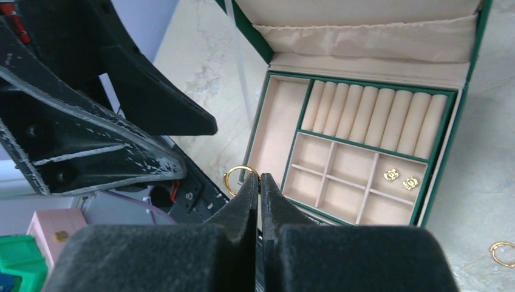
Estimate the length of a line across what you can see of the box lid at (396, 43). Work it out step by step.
Actual size ≈ 22.8 cm
Edges: (251, 43), (480, 43)
Apparent size = 480 − 251 = 229 px
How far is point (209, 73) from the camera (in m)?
0.52
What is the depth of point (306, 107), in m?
0.33
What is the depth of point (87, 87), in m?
0.18
